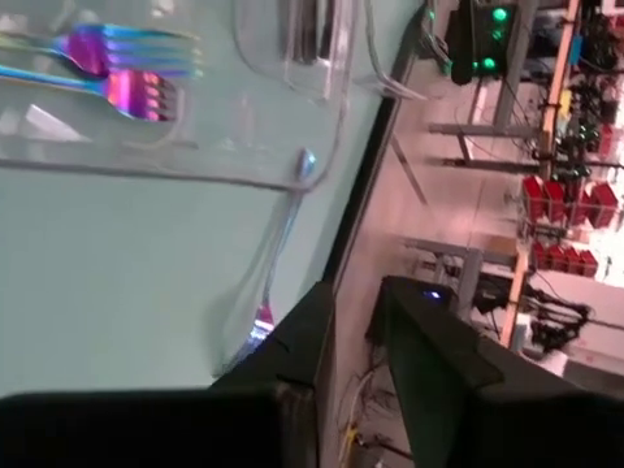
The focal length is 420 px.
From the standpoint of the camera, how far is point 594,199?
322.1 cm

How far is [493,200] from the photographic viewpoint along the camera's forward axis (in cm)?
387.9

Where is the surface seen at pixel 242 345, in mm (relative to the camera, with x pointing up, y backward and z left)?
(-93, -352, 58)

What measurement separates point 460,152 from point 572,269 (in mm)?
1283

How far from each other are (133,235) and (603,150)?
149.97 inches

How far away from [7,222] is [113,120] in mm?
74

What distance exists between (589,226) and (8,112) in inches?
149.06

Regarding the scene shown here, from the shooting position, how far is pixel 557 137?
3.020m

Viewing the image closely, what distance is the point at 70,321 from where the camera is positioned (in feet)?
0.741

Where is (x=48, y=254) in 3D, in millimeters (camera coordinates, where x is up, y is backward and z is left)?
(-10, -211, 132)

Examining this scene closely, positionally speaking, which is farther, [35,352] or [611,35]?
[611,35]

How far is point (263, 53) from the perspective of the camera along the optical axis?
1.045 ft

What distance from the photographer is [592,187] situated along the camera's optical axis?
3230 mm

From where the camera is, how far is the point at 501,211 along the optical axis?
3.851m

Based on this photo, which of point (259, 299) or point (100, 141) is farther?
point (259, 299)

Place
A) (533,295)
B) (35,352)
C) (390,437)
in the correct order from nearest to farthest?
(35,352)
(390,437)
(533,295)

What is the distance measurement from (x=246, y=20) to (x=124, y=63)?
0.112 m

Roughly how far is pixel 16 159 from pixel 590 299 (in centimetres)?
366.1

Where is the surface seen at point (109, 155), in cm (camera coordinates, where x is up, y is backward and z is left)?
(4.3, -22.9, 11.0)

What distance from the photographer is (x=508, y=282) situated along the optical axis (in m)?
2.837

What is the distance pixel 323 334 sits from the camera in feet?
0.242

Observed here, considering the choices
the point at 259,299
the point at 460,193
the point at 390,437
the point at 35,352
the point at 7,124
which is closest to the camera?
the point at 7,124

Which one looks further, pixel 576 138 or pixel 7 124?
pixel 576 138
